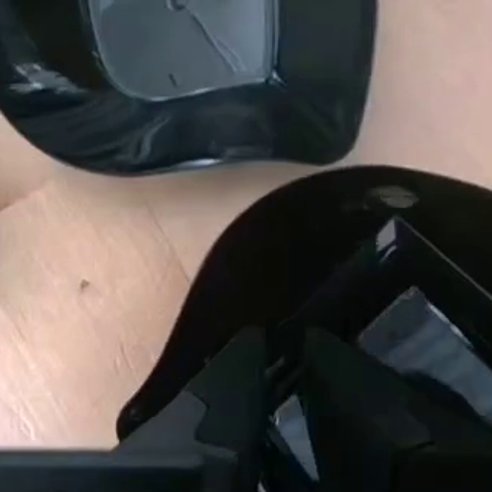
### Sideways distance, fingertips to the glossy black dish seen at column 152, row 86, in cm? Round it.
left: 3

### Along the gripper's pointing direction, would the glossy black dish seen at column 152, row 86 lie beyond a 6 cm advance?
No.

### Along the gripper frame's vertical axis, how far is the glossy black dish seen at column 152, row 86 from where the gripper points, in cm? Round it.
up: 6

